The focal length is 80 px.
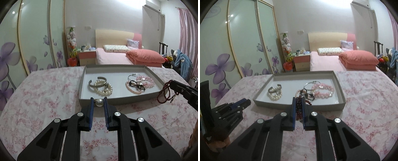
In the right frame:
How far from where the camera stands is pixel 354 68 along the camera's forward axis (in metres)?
0.95

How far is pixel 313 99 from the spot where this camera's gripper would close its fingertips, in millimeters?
139

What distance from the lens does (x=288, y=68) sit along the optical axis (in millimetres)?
2079

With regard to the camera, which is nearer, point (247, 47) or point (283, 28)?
point (247, 47)

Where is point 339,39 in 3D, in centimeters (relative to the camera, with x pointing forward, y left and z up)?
(171.2, -115.4, 116.5)

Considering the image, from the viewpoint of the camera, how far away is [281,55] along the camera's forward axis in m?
2.27

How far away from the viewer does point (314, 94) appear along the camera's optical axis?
0.890 ft

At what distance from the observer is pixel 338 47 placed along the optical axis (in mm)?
1824

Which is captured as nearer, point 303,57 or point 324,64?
point 324,64

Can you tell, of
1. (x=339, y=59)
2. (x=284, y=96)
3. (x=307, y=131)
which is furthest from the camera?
(x=339, y=59)

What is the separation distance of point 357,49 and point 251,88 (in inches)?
103.59

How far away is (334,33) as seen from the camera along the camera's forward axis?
1.66 metres

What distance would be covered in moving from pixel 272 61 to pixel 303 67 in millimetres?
857

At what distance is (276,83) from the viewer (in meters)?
0.40

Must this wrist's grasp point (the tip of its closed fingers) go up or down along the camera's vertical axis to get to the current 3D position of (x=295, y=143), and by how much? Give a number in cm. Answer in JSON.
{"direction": "down", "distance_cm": 11.9}

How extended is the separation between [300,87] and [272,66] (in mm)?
1587

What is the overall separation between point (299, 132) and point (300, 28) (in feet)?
7.63

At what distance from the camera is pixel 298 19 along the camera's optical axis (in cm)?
166.8

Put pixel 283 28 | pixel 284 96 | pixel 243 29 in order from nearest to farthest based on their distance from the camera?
pixel 284 96 → pixel 243 29 → pixel 283 28

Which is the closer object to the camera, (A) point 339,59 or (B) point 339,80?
(B) point 339,80

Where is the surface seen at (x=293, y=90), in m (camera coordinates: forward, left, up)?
(0.323, 0.024, -0.040)

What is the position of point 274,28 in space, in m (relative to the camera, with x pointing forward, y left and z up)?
(1.731, 0.704, 1.493)

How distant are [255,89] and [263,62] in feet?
4.12

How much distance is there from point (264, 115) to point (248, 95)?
193 millimetres

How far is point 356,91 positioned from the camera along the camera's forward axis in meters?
0.24

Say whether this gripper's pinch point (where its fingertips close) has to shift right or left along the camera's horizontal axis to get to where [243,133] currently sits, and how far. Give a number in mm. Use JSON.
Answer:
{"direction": "left", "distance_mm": 52}

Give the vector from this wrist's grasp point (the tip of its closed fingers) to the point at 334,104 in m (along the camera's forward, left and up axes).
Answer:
(0.056, -0.096, -0.030)
